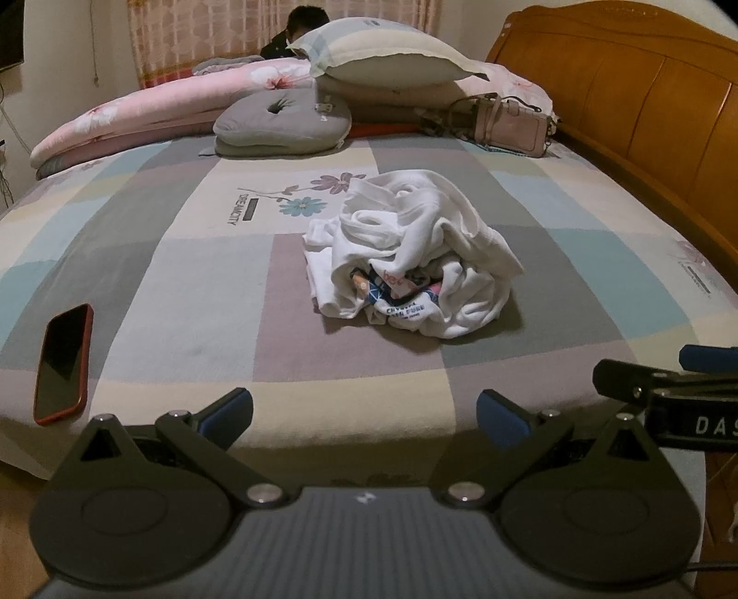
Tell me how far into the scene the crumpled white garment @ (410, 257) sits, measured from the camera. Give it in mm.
Around 283 millimetres.
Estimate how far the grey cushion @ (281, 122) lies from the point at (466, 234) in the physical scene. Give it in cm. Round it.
Around 56 centimetres.
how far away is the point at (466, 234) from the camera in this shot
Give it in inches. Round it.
Around 11 inches.
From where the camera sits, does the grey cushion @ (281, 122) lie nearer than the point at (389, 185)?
No.
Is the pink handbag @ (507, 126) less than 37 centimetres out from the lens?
No.
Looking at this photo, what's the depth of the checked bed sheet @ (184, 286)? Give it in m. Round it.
Around 0.36 metres.
